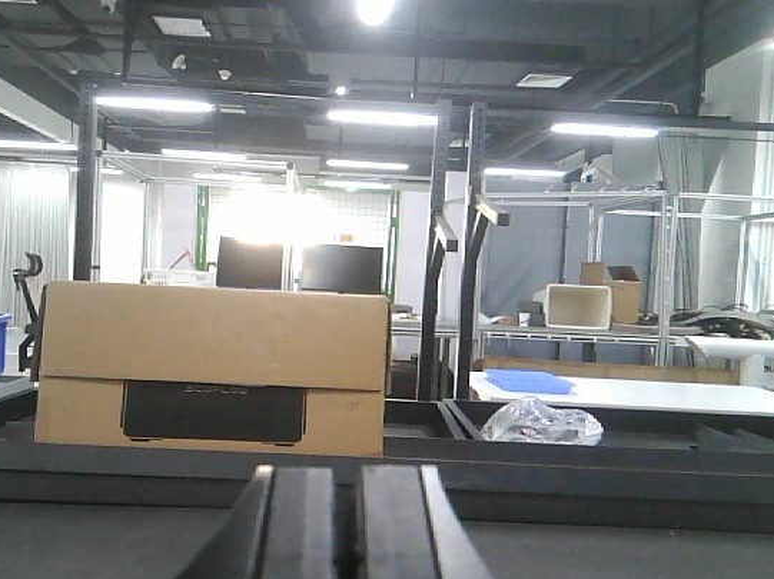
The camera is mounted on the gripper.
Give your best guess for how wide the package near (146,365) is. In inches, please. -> 8.6 inches.
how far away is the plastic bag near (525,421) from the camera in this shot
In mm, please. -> 1730 millimetres.
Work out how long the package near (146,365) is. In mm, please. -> 458 millimetres.
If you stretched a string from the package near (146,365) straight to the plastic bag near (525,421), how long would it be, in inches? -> 42.1 inches.
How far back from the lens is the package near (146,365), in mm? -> 961 millimetres.
